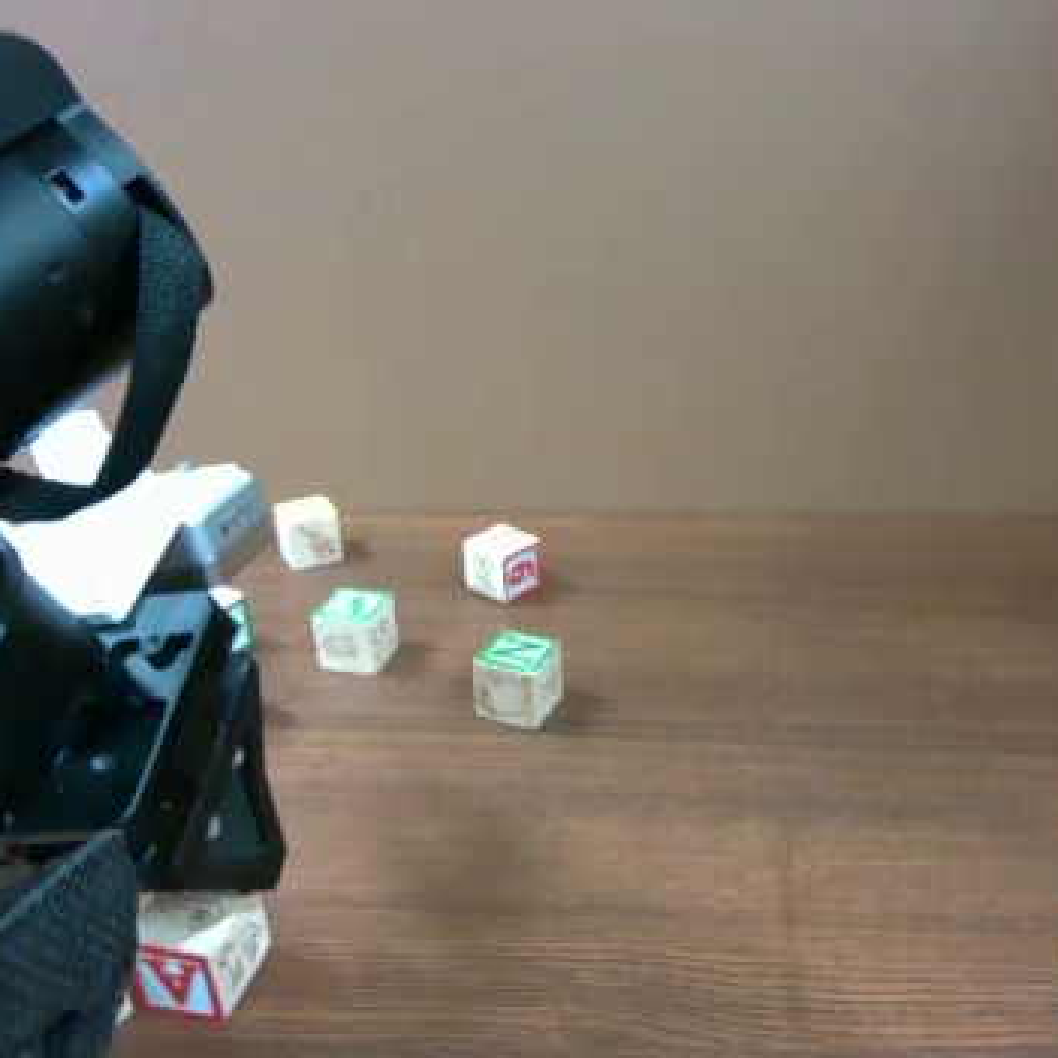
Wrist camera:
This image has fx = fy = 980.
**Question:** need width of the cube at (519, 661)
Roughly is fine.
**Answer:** 38 millimeters

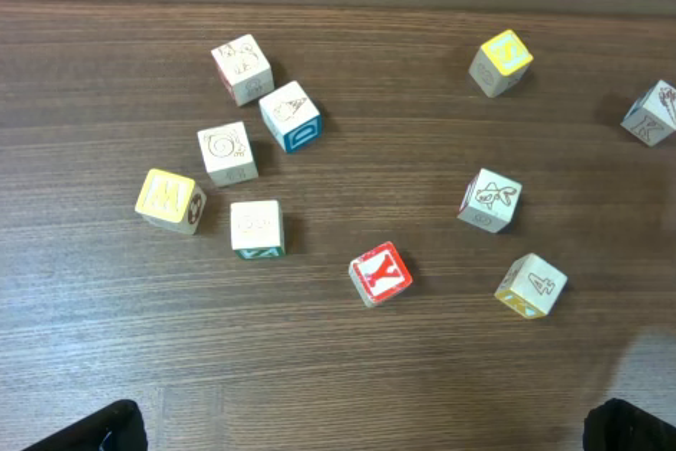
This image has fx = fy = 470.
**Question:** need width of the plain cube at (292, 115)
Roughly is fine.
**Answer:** 34 millimeters

